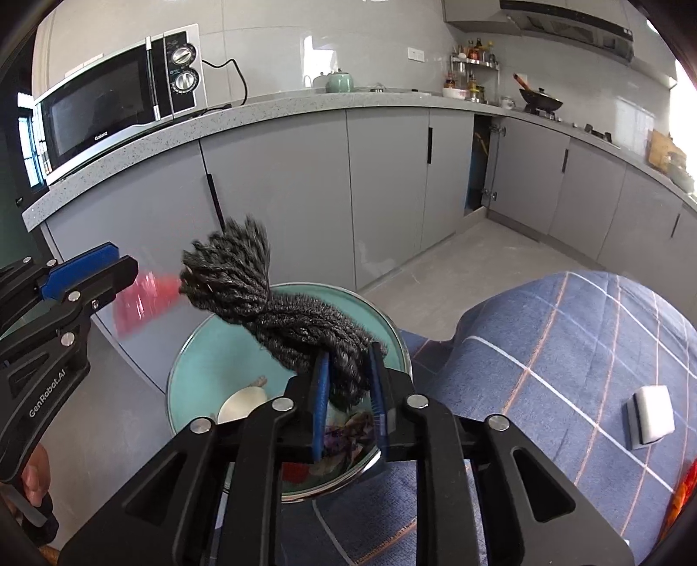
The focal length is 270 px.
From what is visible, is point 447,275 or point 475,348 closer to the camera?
point 475,348

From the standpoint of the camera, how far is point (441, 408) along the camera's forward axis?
0.071 meters

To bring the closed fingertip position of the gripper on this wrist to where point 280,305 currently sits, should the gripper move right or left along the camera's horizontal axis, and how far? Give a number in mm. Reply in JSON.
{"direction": "left", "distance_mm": 32}

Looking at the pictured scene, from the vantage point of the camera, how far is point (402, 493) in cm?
11.4

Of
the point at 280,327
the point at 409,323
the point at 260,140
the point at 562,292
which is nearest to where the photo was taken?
the point at 280,327

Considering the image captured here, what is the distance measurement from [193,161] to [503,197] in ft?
5.649

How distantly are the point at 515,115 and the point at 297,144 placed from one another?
139.7 cm

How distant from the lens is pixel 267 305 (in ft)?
0.411

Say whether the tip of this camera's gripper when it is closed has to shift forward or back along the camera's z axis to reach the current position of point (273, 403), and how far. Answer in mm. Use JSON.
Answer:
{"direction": "back", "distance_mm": 55}

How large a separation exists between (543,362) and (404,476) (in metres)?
0.147

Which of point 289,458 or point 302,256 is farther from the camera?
point 302,256

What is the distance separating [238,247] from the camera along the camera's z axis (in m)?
0.128

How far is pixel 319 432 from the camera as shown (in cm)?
6.9

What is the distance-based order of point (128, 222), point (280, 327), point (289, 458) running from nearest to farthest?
point (289, 458)
point (280, 327)
point (128, 222)

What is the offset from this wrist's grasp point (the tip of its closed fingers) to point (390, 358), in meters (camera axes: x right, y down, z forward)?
(0.038, 0.026, 0.094)

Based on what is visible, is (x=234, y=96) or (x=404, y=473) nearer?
(x=404, y=473)

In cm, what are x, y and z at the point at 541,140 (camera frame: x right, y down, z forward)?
(112.8, -83.5, 106.5)

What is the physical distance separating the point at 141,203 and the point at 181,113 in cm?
24.8

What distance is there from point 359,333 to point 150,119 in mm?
674

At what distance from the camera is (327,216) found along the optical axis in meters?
0.777

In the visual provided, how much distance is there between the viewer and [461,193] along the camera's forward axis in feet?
4.065

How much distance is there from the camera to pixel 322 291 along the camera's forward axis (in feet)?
0.957

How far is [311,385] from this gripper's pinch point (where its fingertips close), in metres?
0.043

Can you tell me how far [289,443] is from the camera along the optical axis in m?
0.063

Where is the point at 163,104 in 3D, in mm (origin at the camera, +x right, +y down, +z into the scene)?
(-422, -423, 409)

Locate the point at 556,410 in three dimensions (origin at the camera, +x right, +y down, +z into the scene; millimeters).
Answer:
(159, 94, 139)

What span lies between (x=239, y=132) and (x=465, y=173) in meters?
1.104
